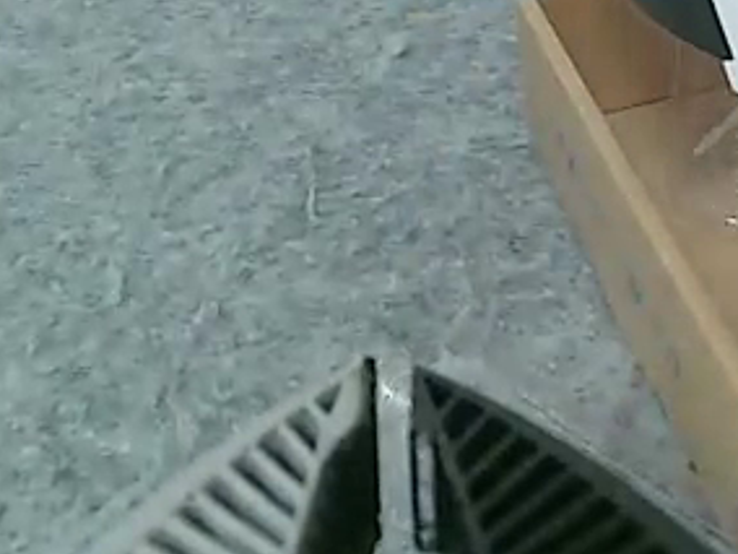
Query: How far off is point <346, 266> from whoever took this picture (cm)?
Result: Its depth is about 34 cm.
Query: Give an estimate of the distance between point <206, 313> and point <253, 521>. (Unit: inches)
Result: Roughly 9 in.
